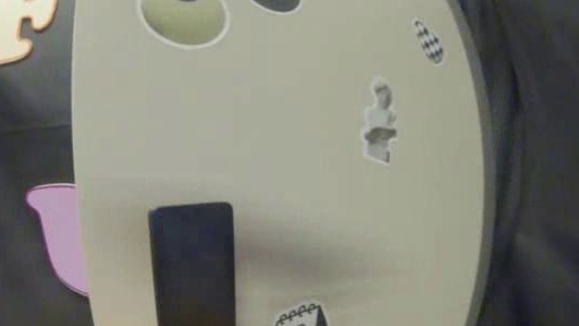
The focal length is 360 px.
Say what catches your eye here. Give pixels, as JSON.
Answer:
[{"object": "cabinet door", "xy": [285, 134]}]

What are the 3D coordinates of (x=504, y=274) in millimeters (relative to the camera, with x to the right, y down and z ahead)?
(718, 358, 949)

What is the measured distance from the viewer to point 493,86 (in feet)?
3.059

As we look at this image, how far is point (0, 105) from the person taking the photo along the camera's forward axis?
565 mm

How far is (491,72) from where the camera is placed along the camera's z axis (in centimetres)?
93.3

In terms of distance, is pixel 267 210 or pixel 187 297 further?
pixel 267 210

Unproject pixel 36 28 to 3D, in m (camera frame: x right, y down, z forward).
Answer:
(-0.506, -0.361, 0.575)

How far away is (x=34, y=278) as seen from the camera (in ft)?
1.883

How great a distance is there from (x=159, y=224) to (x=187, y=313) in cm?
4.5

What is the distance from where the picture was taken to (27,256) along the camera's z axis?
1.882ft

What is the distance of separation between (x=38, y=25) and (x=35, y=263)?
1.963ft

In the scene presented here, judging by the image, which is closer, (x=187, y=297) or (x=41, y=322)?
(x=187, y=297)

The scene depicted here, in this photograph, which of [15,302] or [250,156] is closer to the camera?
[250,156]

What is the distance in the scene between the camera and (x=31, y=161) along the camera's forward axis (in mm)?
589

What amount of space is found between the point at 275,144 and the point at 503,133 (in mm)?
994

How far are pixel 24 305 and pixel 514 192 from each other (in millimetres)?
1354

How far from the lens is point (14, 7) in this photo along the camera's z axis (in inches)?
21.84

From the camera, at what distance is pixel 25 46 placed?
1.874ft
